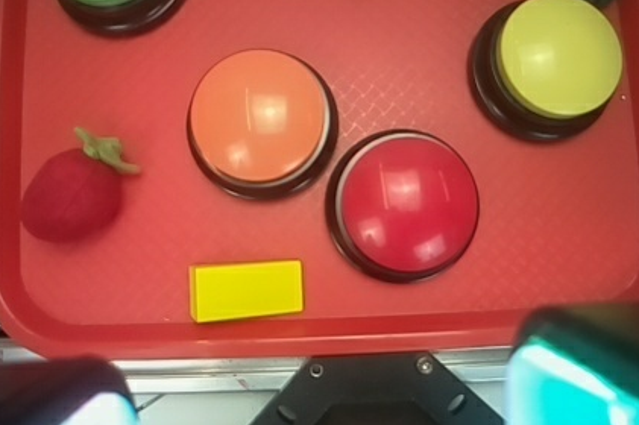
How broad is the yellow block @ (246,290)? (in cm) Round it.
3
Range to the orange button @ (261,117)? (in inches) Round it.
10
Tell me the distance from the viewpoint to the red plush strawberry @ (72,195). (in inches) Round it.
10
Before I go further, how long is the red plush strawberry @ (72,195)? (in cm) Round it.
7
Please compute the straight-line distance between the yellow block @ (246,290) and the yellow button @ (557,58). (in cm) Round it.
21
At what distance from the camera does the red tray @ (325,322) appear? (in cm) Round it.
29
